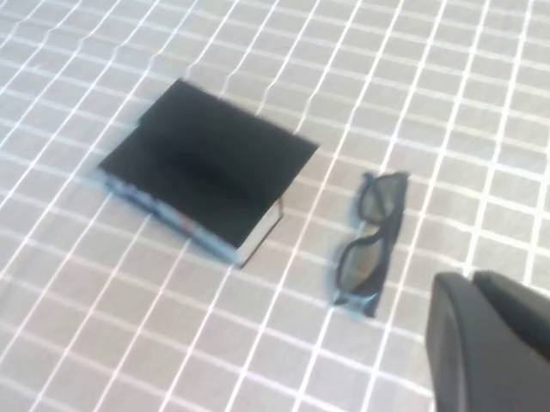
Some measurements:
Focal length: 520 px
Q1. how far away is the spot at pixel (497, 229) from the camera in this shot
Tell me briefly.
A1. Depth: 47.3 cm.

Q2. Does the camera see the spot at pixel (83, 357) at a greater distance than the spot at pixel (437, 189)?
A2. No.

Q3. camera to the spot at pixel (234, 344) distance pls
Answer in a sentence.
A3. It's 43.2 cm away.

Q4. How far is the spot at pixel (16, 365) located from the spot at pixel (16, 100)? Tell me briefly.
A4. Around 32.4 cm, point to point.

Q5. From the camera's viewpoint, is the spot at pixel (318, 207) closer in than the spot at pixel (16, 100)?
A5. Yes.

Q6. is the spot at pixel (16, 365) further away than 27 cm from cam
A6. Yes.

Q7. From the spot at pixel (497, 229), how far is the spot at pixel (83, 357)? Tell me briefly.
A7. Straight line: 37.8 cm.

